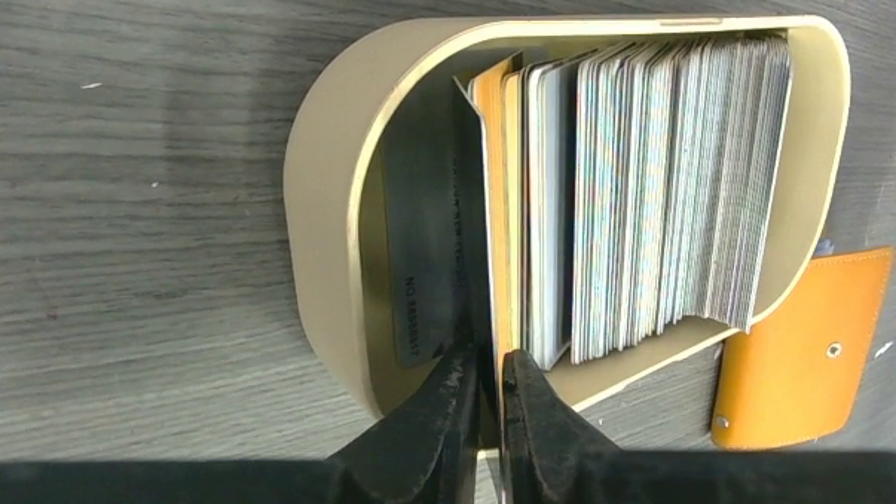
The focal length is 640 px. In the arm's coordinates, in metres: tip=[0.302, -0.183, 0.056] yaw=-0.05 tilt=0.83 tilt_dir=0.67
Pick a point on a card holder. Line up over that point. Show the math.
Card holder: pixel (792, 366)
Where the gripper would land: (411, 310)
Offset right in the picture ≈ 0.197 m
Offset up in the picture ≈ -0.078 m
Picture right, in the arm's axes = (cos(yaw), sin(yaw)) = (cos(-0.05), sin(-0.05)) = (0.999, -0.050)
Picture up, in the arm's axes = (-sin(yaw), cos(yaw)) = (0.050, 0.999)
Move = offset right · picture right + offset up · picture up = 0.197 · (0.999, -0.050) + (-0.078) · (0.050, 0.999) = (0.193, -0.088) m
Goal = tip + move = (0.302, -0.183) + (0.193, -0.088) = (0.495, -0.271) m
Distance to move = √(0.193² + (-0.088)²) = 0.212 m
Lined up already (within 0.02 m)? 0.212 ≥ 0.02, so no
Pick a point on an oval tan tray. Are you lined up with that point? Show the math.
Oval tan tray: pixel (333, 198)
Where the gripper would land: (411, 310)
Offset right in the picture ≈ -0.033 m
Offset up in the picture ≈ 0.041 m
Picture right, in the arm's axes = (cos(yaw), sin(yaw)) = (cos(-0.05), sin(-0.05)) = (0.999, -0.050)
Picture up, in the arm's axes = (-sin(yaw), cos(yaw)) = (0.050, 0.999)
Move = offset right · picture right + offset up · picture up = -0.033 · (0.999, -0.050) + 0.041 · (0.050, 0.999) = (-0.031, 0.043) m
Goal = tip + move = (0.302, -0.183) + (-0.031, 0.043) = (0.271, -0.140) m
Distance to move = √((-0.031)² + 0.043²) = 0.053 m
Lined up (within 0.02 m)? 0.053 ≥ 0.02, so no
